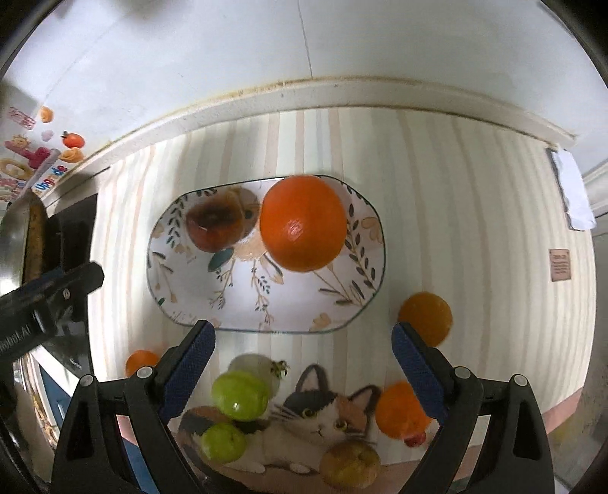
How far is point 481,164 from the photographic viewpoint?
229 mm

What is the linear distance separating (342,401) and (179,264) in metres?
0.25

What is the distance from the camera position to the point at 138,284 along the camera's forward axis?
0.28m

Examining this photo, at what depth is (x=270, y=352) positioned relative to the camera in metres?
0.24

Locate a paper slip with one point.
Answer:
[574, 189]

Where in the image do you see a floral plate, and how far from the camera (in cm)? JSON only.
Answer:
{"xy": [190, 289], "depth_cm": 25.4}

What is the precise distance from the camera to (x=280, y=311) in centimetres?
23.1

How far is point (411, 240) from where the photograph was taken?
0.23 metres

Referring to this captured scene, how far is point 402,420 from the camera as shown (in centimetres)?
16.5

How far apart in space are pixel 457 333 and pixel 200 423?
34.1 cm

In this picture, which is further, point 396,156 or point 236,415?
point 396,156

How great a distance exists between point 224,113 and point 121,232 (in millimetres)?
248

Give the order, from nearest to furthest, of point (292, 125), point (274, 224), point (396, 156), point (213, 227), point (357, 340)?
1. point (274, 224)
2. point (213, 227)
3. point (357, 340)
4. point (396, 156)
5. point (292, 125)

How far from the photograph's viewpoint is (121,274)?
288 millimetres

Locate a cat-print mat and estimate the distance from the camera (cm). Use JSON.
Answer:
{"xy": [304, 422], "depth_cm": 22.1}

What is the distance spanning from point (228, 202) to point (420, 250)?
0.657 feet

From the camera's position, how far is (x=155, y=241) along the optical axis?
0.833ft

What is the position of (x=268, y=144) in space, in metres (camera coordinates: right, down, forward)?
(-0.044, -0.147, 0.276)

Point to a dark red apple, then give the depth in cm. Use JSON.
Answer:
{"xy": [213, 226], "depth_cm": 20.2}

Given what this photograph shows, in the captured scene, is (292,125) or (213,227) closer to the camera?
(213,227)

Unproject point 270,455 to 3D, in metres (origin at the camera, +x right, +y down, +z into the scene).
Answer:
(-0.041, 0.249, 0.218)

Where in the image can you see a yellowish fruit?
(349, 466)
